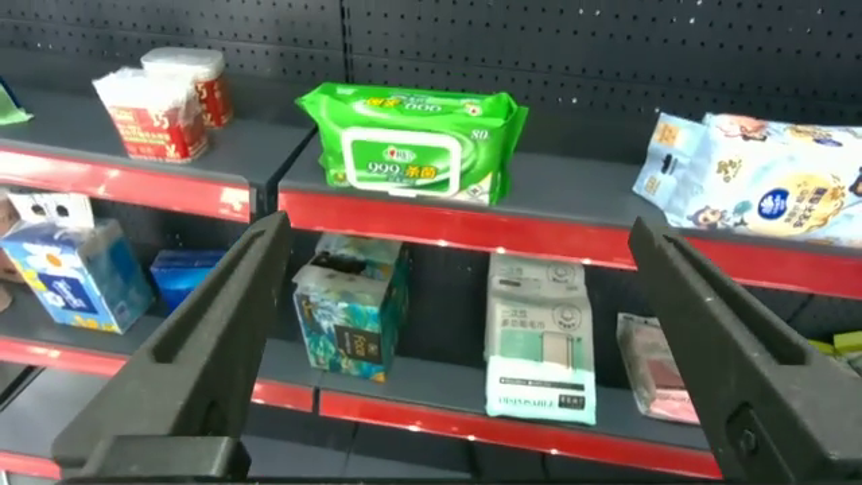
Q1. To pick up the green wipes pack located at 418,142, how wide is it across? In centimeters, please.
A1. My estimate is 10.5 centimeters.

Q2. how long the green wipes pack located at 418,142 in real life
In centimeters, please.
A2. It's about 18.8 centimeters long.

